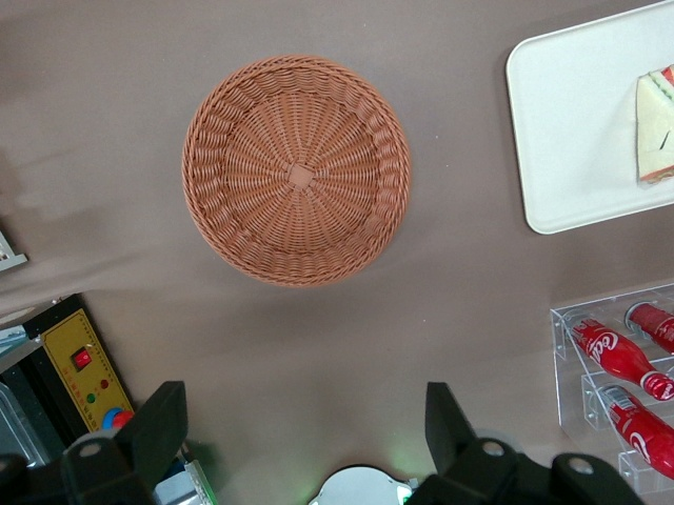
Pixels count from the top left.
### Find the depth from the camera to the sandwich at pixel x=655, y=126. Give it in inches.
20.7

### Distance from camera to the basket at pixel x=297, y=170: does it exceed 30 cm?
yes

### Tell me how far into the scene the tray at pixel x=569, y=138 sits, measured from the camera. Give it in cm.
56.3

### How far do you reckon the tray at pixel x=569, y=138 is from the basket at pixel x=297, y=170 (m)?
0.379

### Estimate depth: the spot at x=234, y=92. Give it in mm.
504

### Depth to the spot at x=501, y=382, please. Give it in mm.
671

